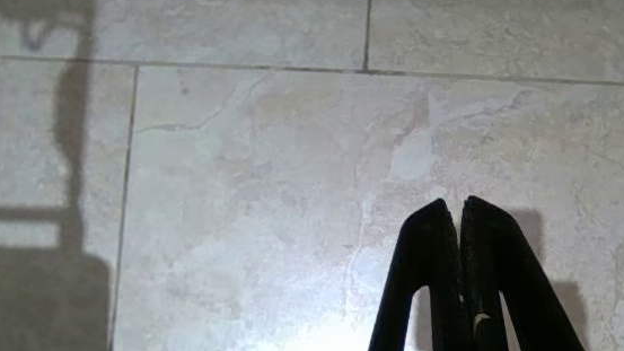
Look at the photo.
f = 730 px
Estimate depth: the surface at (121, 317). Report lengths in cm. approx. 59.1 centimeters
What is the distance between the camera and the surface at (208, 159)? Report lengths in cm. approx. 60.5 centimeters
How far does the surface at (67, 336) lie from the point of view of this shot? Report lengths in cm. approx. 59.5 centimeters
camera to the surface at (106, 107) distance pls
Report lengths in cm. approx. 62.5 centimeters
